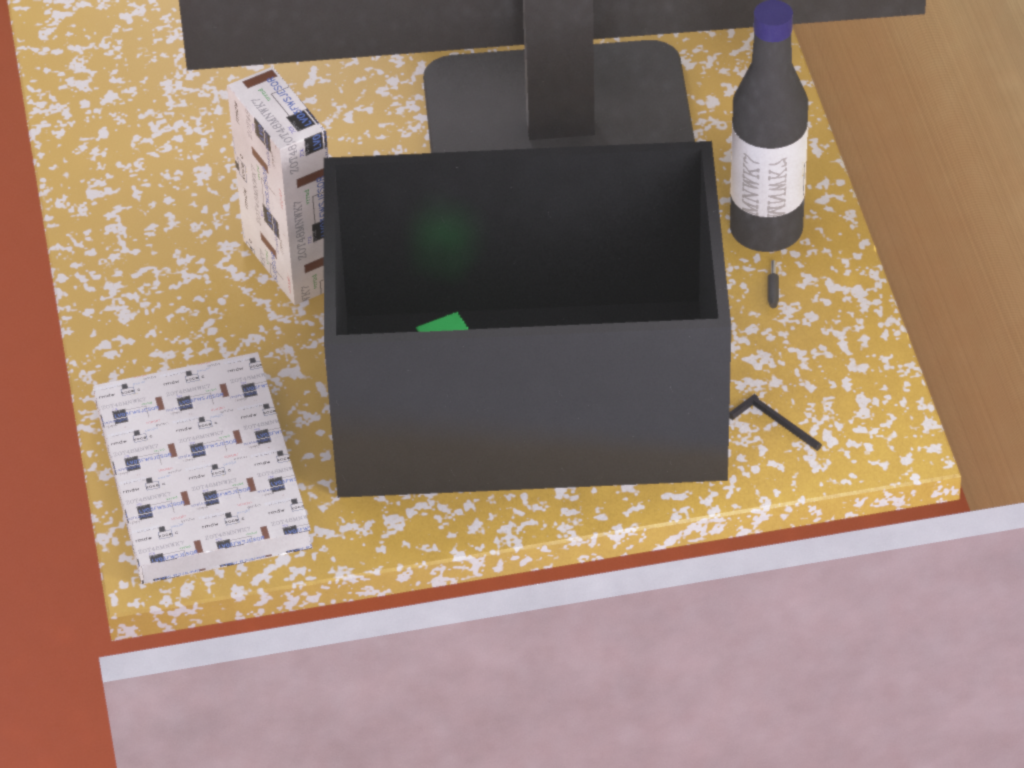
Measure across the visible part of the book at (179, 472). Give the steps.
True span: about 13.4 cm
Opposite edges: (117, 488), (285, 446)
Span in the image = sqrt((285 - 117)^2 + (488 - 446)^2) = 173 px
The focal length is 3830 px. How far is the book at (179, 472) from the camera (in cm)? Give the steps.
Distance = focal length * true span / span in the image = 3830 * 13.4 / 173 = 296.7 cm
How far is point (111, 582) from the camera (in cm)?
288.7
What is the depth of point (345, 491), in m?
2.94
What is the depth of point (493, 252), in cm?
302.3
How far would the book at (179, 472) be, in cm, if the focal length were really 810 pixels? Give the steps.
Distance = focal length * true span / span in the image = 810 * 13.4 / 173 = 62.7 cm
